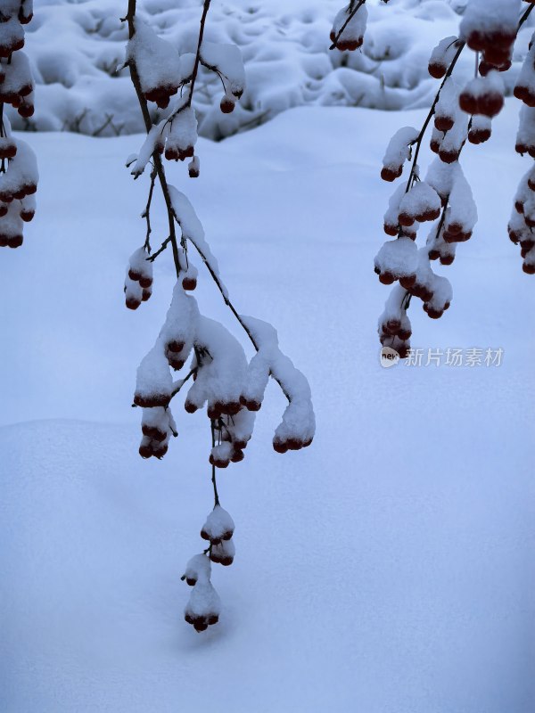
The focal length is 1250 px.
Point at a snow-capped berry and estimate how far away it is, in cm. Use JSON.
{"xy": [154, 64], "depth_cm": 84.6}
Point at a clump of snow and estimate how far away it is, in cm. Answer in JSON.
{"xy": [288, 381], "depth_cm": 97.2}
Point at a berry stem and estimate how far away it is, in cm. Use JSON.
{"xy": [430, 117], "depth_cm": 85.4}
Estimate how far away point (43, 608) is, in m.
1.455
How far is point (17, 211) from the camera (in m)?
1.056
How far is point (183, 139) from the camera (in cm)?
89.9
